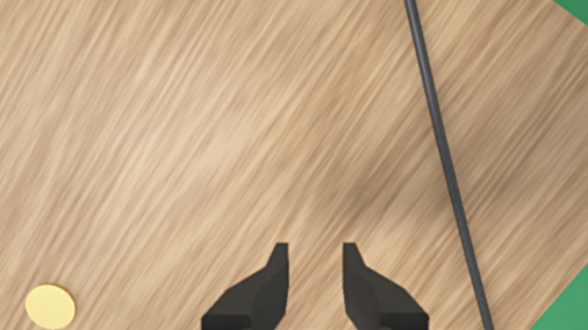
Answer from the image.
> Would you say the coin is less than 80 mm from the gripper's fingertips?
No.
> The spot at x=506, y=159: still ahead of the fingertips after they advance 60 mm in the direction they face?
No.
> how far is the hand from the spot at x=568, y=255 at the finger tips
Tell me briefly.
Estimated at 132 mm.
